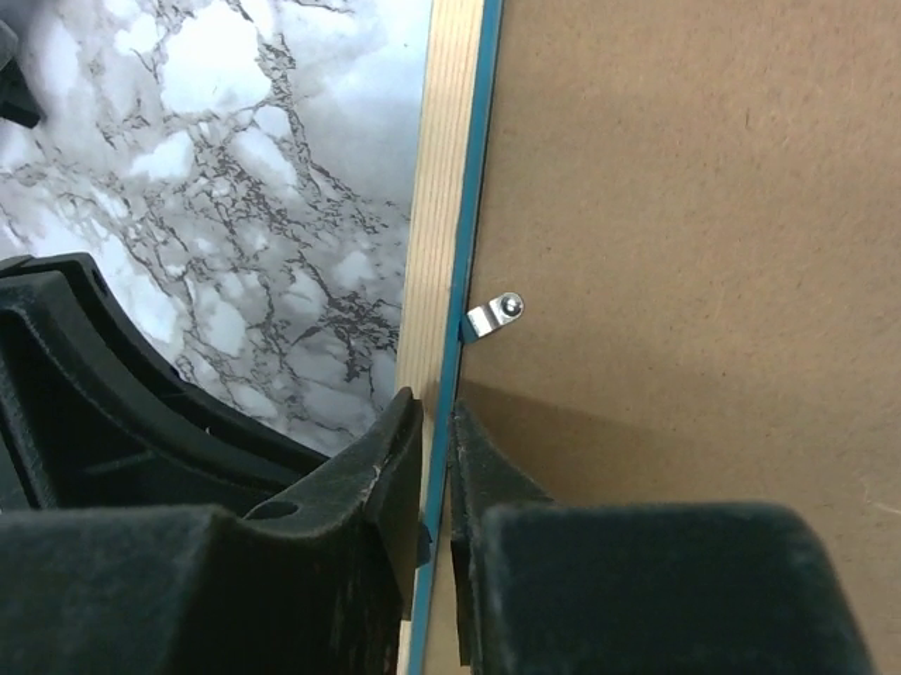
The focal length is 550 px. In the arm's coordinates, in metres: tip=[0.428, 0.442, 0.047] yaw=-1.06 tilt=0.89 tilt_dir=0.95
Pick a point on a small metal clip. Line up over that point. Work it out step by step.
Small metal clip: pixel (489, 317)
Spot straight below the gripper: (446, 408)
Gap right in the picture ≈ 0.011 m
Gap up in the picture ≈ 0.026 m
Picture right, in the arm's axes = (cos(yaw), sin(yaw)) = (cos(-1.06), sin(-1.06)) = (0.489, -0.872)
Picture up, in the arm's axes = (-sin(yaw), cos(yaw)) = (0.872, 0.489)
Move = gap right × picture right + gap up × picture up = 0.011 × (0.489, -0.872) + 0.026 × (0.872, 0.489) = (0.028, 0.003) m
New position = tip + move = (0.428, 0.442) + (0.028, 0.003) = (0.456, 0.445) m
Length of the move = √(0.028² + 0.003²) = 0.028 m
Lined up already (within 0.02 m)? 0.028 ≥ 0.02, so no
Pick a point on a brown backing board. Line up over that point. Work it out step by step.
Brown backing board: pixel (690, 221)
Spot straight below the gripper: (446, 408)
Gap right in the picture ≈ 0.062 m
Gap up in the picture ≈ 0.048 m
Picture right, in the arm's axes = (cos(yaw), sin(yaw)) = (cos(-1.06), sin(-1.06)) = (0.489, -0.872)
Picture up, in the arm's axes = (-sin(yaw), cos(yaw)) = (0.872, 0.489)
Move = gap right × picture right + gap up × picture up = 0.062 × (0.489, -0.872) + 0.048 × (0.872, 0.489) = (0.072, -0.031) m
New position = tip + move = (0.428, 0.442) + (0.072, -0.031) = (0.500, 0.411) m
Length of the move = √(0.072² + (-0.031)²) = 0.078 m
Lined up already (within 0.02 m)? 0.078 ≥ 0.02, so no
